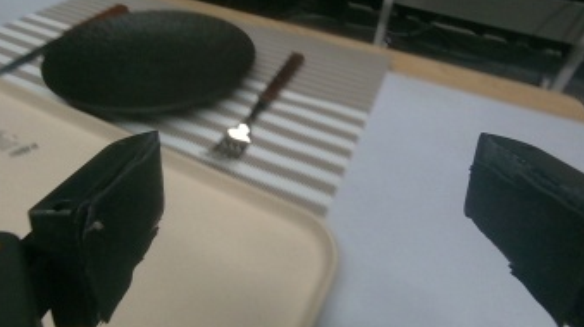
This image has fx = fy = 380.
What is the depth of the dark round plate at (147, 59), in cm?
37.6
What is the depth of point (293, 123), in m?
0.34
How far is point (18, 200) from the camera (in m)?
0.26
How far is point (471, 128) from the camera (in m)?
0.35
